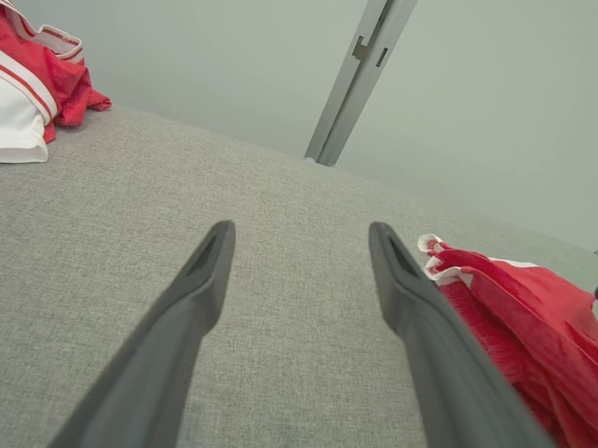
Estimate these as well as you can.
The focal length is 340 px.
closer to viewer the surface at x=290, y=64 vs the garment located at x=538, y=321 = The garment located at x=538, y=321
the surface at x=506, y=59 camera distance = 0.65 m
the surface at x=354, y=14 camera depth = 0.57 m
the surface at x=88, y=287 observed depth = 0.18 m
